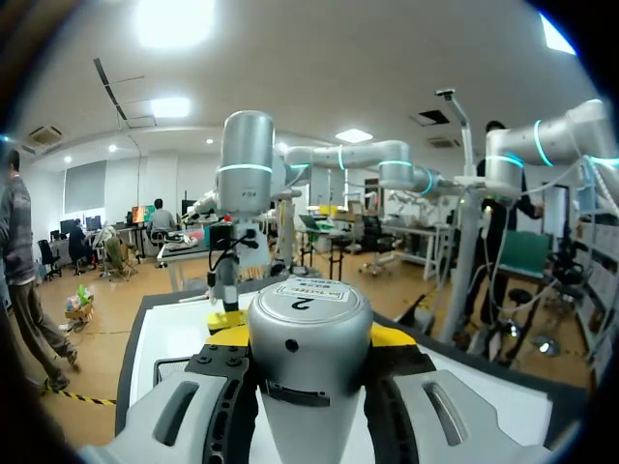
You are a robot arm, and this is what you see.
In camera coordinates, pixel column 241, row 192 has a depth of 0.31 meters.
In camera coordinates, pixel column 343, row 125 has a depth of 3.44 meters.
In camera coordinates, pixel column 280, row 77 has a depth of 1.91 meters.
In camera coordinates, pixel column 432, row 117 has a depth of 2.48 meters.
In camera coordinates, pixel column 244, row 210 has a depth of 0.32 meters.
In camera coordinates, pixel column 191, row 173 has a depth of 4.00 meters.
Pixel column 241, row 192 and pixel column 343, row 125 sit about 3.82 meters from each other.
